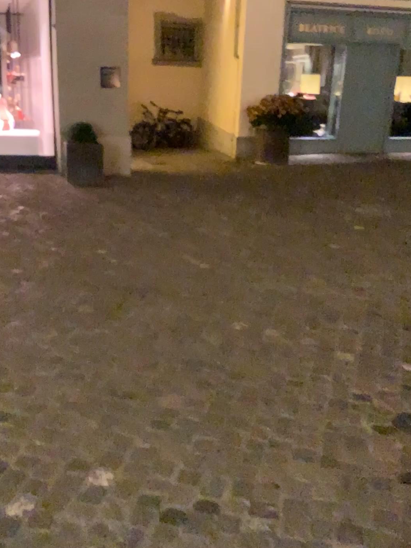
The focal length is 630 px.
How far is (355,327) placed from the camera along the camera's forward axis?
3.75 metres

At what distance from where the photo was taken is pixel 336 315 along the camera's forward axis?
3923 mm

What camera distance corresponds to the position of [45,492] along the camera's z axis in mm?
2185

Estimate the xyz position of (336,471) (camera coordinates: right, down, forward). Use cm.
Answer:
(49, 73, 236)

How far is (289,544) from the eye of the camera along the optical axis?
1.99 metres

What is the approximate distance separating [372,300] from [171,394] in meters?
1.85

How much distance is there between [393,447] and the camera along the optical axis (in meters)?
2.52

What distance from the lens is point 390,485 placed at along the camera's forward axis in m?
2.28

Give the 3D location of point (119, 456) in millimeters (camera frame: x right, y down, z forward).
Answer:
(-331, 699, 2398)

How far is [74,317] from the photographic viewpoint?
3.73m

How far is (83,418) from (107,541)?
28.9 inches

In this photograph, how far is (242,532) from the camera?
2.03 meters

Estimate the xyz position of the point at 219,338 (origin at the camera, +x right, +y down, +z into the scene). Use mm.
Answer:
(76, 362, 3528)

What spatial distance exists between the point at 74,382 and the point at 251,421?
2.81ft

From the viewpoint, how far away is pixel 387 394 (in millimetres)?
2948
